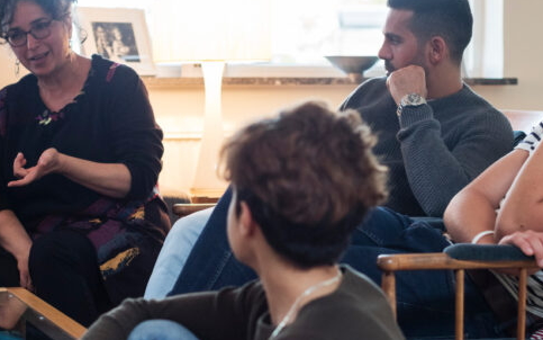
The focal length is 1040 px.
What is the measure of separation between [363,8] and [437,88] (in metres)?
1.95

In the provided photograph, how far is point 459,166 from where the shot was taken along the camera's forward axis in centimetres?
230

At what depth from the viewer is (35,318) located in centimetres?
192

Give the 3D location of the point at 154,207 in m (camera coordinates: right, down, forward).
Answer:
(-0.33, 0.11, 2.93)

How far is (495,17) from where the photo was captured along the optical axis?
4.51 metres

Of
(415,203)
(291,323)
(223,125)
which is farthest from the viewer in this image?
(223,125)

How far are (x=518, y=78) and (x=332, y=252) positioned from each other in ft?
11.6

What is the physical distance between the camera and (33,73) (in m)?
3.01

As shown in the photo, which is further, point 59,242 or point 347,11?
point 347,11

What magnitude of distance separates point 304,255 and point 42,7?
1.92m

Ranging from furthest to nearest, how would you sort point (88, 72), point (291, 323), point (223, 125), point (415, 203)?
1. point (223, 125)
2. point (88, 72)
3. point (415, 203)
4. point (291, 323)

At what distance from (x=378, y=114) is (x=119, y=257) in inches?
30.4

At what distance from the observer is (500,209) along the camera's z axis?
192 centimetres

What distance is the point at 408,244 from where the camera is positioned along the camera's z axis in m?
2.04

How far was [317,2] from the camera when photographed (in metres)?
4.45

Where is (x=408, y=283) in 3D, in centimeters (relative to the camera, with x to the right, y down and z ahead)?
(25, 21, 192)

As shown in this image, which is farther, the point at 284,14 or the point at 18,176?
the point at 284,14

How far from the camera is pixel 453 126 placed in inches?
97.2

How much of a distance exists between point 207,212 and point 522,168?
0.63 meters

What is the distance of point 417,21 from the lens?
260 centimetres

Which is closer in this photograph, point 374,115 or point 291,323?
point 291,323

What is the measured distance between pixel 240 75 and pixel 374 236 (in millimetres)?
2180

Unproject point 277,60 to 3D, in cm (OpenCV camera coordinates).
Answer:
(2, -46, 440)
